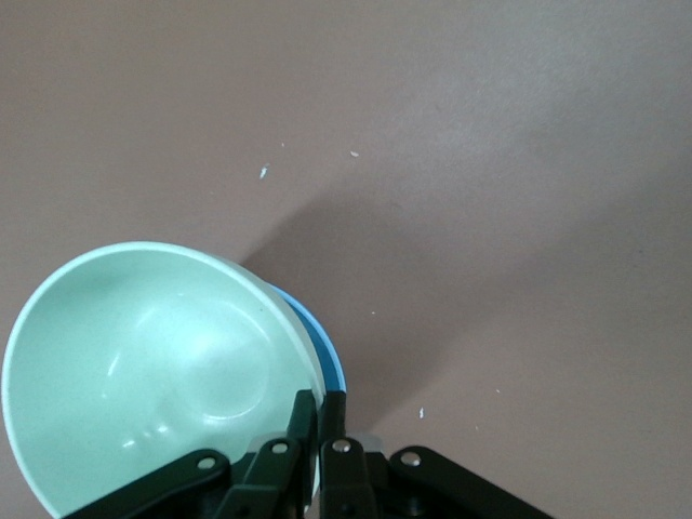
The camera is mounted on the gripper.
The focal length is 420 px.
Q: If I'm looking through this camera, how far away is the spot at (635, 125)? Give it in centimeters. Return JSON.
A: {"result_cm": 24.2}
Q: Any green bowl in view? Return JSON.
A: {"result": true}
